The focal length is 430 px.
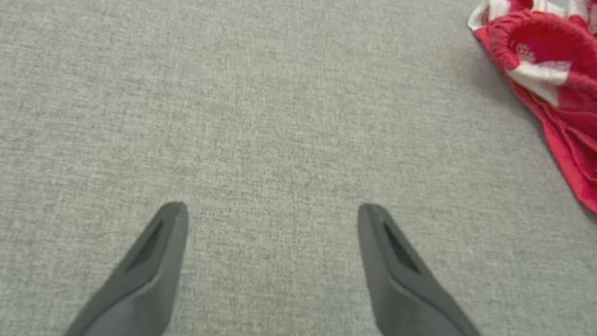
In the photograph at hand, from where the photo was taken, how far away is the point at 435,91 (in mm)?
205

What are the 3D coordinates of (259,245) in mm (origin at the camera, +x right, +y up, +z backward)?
(-12, -25, -133)

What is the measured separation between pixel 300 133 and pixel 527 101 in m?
0.121

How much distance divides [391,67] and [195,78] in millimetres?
94

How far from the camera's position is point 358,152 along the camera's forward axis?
168mm

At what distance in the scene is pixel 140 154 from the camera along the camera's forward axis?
0.139 metres

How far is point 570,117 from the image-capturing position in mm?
204

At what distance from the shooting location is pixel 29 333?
0.100 metres

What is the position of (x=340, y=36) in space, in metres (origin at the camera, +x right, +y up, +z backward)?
(0.020, 0.063, -0.212)

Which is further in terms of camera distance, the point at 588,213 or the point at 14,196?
the point at 588,213

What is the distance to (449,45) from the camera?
0.235 m

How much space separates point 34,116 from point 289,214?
92mm

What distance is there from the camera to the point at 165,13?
0.611 ft

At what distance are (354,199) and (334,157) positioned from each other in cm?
1.9

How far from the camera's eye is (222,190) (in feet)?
0.461

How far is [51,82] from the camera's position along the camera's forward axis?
0.478ft

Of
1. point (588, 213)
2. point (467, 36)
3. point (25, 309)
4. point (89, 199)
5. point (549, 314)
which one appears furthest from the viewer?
point (467, 36)

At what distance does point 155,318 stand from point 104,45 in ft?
0.410

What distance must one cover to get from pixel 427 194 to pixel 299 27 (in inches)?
3.94

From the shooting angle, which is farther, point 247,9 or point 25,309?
point 247,9

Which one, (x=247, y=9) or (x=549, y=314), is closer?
(x=549, y=314)

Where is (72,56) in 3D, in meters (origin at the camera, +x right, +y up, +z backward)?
(-0.085, 0.043, -0.156)

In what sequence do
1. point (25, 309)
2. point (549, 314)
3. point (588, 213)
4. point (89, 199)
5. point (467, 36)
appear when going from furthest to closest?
point (467, 36) > point (588, 213) > point (549, 314) > point (89, 199) > point (25, 309)
